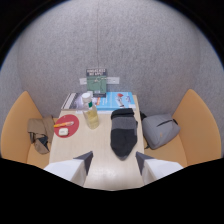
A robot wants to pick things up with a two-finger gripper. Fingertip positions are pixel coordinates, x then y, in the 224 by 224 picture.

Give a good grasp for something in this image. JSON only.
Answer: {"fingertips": [[62, 138], [66, 127]]}

